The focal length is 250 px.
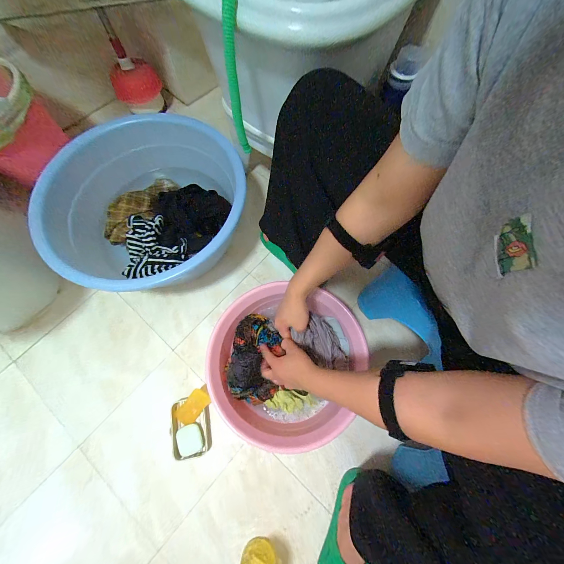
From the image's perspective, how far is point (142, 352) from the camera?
2.160ft

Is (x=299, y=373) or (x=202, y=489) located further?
(x=202, y=489)

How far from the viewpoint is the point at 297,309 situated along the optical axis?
0.461 metres

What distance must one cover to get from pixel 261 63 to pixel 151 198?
0.458 m

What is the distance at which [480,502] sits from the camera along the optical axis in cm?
34.3

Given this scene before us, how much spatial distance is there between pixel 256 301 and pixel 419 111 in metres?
0.470

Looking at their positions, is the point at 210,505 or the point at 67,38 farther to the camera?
the point at 67,38

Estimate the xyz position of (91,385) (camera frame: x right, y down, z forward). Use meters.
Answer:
(-0.498, 0.271, 0.641)

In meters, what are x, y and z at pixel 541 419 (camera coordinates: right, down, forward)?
(0.207, 0.110, 0.196)

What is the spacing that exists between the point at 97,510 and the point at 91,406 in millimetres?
223

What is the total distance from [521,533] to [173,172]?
1042mm

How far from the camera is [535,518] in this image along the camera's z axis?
29.6cm

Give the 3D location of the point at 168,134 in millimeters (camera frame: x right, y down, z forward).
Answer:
(-320, -417, 693)

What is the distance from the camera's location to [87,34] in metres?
0.708

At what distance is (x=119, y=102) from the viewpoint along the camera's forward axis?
0.970 metres

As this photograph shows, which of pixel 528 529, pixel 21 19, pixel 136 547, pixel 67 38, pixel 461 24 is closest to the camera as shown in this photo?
pixel 461 24

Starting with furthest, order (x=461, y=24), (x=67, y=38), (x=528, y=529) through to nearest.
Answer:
1. (x=67, y=38)
2. (x=528, y=529)
3. (x=461, y=24)

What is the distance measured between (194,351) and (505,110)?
71.9 cm

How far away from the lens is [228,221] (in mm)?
571

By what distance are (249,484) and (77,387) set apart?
0.507 m

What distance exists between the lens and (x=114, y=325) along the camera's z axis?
2.212 feet

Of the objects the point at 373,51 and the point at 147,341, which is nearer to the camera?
the point at 373,51

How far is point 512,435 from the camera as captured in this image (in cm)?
22.5
